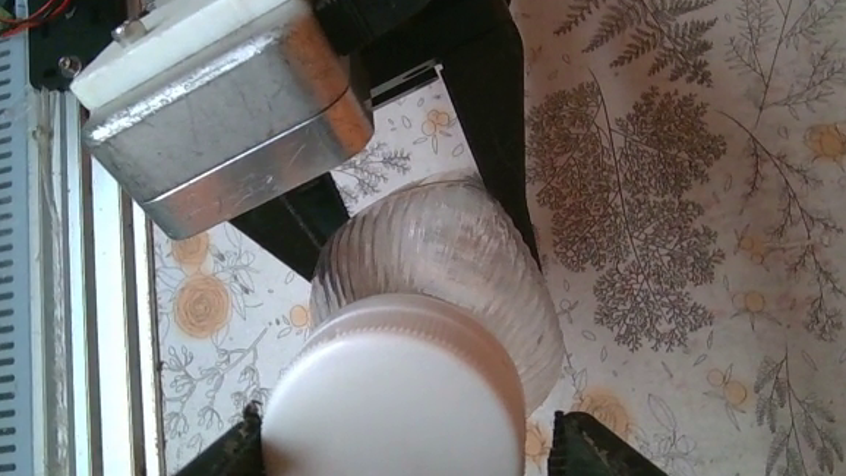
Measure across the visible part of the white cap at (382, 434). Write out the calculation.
Real size ≈ 3.7 cm
Opposite edges: (262, 434), (523, 434)
Apparent size = 523 − 262 = 261 px
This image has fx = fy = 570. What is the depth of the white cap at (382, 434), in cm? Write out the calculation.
Distance from the camera = focal length × real size ÷ apparent size = 570 × 3.7 ÷ 261 = 8.1 cm
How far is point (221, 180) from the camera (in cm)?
9.0
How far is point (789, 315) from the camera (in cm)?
28.5
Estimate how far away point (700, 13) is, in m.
0.316
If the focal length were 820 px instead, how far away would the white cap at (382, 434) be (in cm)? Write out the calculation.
Distance from the camera = focal length × real size ÷ apparent size = 820 × 3.7 ÷ 261 = 11.6 cm
